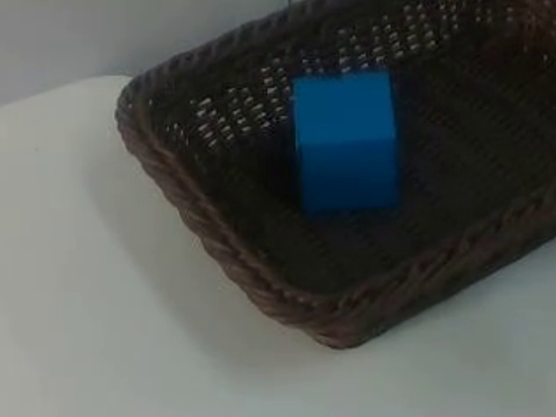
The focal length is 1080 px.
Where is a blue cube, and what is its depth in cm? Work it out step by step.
Position in the image: (347, 141)
Edge pixels: (342, 75), (350, 212)
Span in the image = sqrt((350 - 342)^2 + (212 - 75)^2) = 137 px
True span ≈ 7.0 cm
Depth = focal length * true span / span in the image = 1080 * 7.0 / 137 = 55.2 cm
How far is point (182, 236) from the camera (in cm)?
58.8
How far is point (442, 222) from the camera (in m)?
0.567
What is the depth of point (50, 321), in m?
0.556
